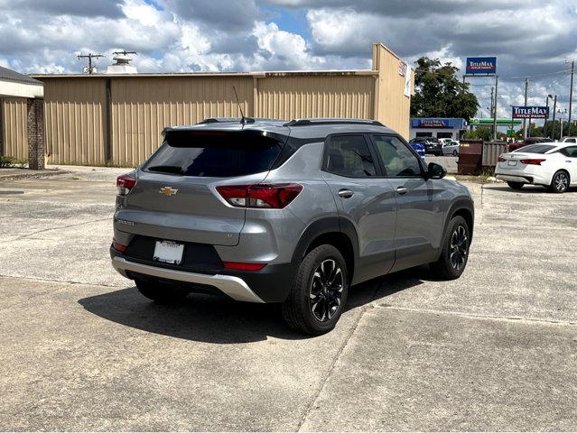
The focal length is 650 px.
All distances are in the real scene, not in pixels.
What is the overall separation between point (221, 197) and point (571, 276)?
4.77 m

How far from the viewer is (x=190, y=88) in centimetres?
2544

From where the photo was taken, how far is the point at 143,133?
2627cm

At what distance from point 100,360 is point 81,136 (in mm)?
23905

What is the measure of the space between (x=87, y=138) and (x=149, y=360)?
23.9 metres

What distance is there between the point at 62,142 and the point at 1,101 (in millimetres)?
3198

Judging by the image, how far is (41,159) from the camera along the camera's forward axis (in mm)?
22734

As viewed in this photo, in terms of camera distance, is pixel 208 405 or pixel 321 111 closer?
pixel 208 405

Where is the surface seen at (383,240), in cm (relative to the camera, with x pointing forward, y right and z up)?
(586, 85, -22)

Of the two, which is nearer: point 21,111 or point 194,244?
point 194,244

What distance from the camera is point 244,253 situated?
466 cm

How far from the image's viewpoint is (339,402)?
156 inches

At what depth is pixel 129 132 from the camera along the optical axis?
86.7 feet

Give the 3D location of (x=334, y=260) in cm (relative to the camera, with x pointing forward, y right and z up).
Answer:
(525, 37, -35)

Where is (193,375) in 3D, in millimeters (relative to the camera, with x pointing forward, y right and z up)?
(4348, -634, -1066)

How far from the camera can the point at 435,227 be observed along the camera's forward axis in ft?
22.1

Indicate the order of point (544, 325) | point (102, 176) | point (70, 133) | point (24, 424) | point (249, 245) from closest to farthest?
1. point (24, 424)
2. point (249, 245)
3. point (544, 325)
4. point (102, 176)
5. point (70, 133)

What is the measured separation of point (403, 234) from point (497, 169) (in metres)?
14.3

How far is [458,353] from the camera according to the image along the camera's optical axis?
4855mm

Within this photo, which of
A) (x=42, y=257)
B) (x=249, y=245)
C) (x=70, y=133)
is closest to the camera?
(x=249, y=245)

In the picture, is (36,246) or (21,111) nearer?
(36,246)

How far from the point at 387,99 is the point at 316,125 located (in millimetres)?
20338

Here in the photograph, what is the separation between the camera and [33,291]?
6.45m
